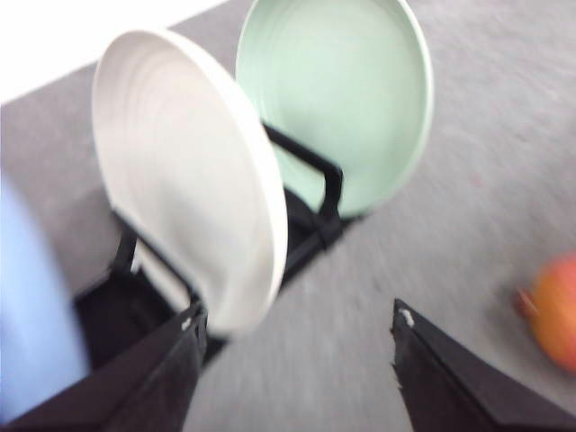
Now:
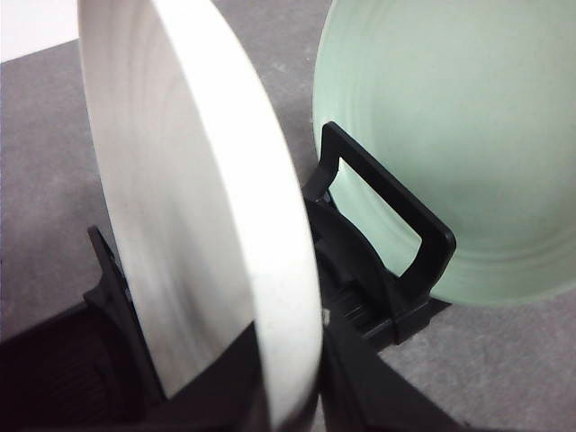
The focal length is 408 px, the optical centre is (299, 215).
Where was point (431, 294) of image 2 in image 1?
[340, 216]
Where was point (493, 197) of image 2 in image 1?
[362, 145]
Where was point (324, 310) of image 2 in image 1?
on the gripper
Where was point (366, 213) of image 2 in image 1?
[290, 176]
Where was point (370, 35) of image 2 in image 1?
[268, 59]
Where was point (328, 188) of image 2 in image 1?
hidden
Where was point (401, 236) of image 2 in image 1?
[316, 184]
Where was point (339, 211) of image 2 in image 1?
hidden
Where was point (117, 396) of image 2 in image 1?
[147, 323]
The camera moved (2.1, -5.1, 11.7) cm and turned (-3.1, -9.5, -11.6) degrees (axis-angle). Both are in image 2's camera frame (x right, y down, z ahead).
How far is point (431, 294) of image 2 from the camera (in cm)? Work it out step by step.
In image 1: (340, 216)
Lens distortion: small
Corrected for the turn = (340, 216) rotated by (3.1, 9.5, 11.6) degrees = (411, 209)
Shift in y = 209 - 294 = -85 px
Pixels from centre = 209 - 215 = -6 px
Depth = (focal length * move down - pixels from centre * move ahead) / shift = (408 * (-5.1) - (-6) * 11.7) / (-85) = (-2080.8 - (-70.2)) / (-85) = -2010.6 / (-85) = 23.7 cm
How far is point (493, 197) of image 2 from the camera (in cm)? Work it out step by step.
In image 1: (362, 145)
Lens distortion: small
Corrected for the turn = (362, 145) rotated by (3.1, 9.5, 11.6) degrees = (450, 141)
Shift in y = 141 - 197 = -56 px
Pixels from centre = 141 - 215 = -74 px
Depth = (focal length * move down - pixels from centre * move ahead) / shift = (408 * (-5.1) - (-74) * 11.7) / (-56) = (-2080.8 - (-865.8)) / (-56) = -1215 / (-56) = 21.7 cm
